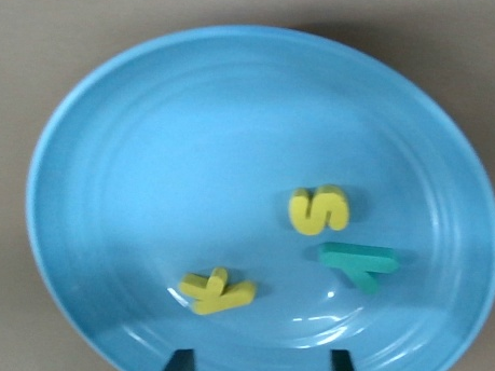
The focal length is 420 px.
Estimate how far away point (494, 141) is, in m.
0.167
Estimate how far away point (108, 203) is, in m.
0.185
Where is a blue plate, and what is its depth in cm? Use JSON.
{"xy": [135, 133], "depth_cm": 16.9}
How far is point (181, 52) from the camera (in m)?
0.143
